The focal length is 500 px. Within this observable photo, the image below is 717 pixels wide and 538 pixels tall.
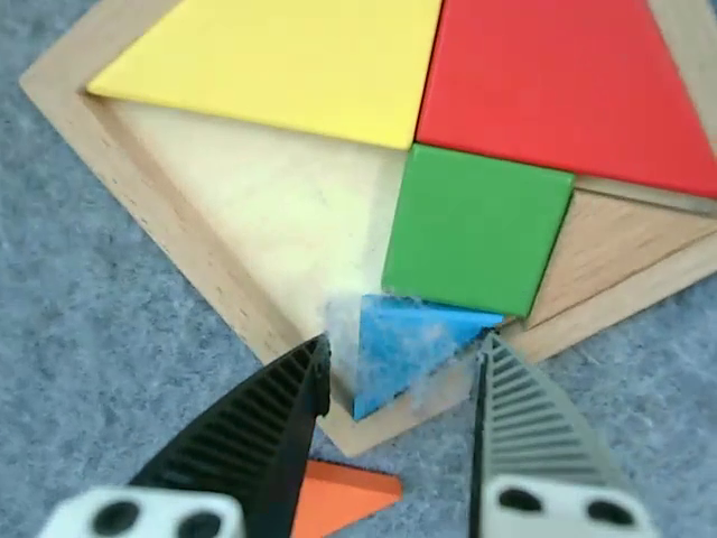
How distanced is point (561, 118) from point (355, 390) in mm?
77

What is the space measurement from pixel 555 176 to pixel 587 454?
52mm

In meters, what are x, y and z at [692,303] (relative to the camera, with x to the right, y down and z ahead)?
(0.076, 0.008, 0.115)

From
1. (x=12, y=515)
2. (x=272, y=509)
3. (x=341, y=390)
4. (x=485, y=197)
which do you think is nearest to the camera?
(x=272, y=509)

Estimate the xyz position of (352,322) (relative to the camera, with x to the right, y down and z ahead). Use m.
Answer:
(-0.001, 0.013, 0.121)

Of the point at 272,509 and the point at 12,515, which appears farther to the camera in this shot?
the point at 12,515

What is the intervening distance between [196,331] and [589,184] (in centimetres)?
9.8

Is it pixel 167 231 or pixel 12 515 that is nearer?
pixel 167 231

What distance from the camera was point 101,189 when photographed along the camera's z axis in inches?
4.61

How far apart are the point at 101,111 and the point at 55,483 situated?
0.111m

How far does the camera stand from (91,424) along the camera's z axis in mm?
141

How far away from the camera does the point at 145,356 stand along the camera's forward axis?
0.434ft

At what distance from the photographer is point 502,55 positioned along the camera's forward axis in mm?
94

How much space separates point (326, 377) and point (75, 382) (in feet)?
0.233

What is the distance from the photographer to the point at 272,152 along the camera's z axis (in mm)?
111

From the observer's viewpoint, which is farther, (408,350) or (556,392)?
(408,350)

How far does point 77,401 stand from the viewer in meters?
0.139

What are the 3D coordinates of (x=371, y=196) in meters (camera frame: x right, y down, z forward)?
(0.003, -0.016, 0.112)

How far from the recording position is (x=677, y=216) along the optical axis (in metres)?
0.106

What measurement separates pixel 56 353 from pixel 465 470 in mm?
113

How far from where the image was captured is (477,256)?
11.0 cm

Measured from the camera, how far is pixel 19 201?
0.392 ft

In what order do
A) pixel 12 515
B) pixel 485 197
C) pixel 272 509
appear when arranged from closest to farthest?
pixel 272 509 → pixel 485 197 → pixel 12 515
